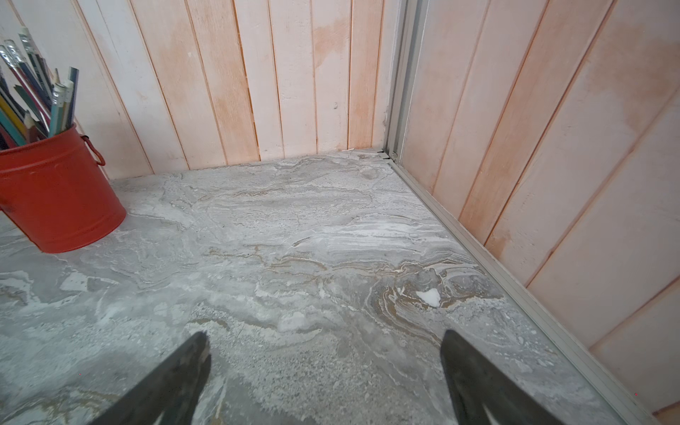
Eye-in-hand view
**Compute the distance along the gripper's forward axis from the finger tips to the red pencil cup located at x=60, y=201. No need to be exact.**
Around 0.17 meters

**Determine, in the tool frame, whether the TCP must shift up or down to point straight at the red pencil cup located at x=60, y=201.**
Down

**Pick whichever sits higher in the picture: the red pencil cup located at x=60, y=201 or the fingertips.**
The red pencil cup located at x=60, y=201

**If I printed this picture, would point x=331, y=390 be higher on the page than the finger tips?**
No

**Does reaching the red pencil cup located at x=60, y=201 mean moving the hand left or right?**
Left

